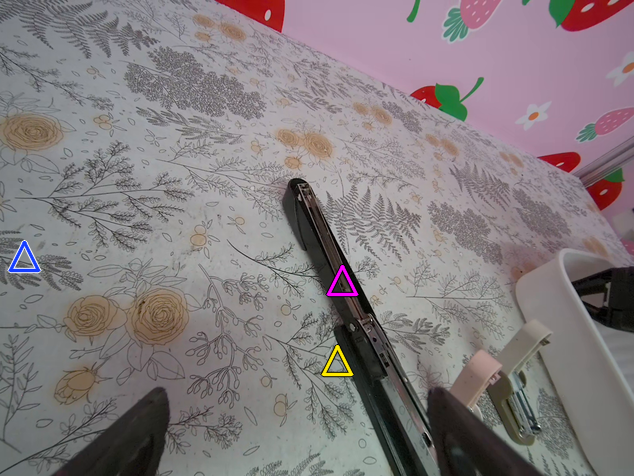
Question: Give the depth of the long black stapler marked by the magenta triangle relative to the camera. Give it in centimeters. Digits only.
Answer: 23.5

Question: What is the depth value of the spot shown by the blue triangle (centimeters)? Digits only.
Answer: 16.7

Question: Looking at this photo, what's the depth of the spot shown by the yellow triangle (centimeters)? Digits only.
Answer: 22.5

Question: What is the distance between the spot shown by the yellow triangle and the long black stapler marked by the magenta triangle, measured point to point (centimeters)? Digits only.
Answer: 6.4

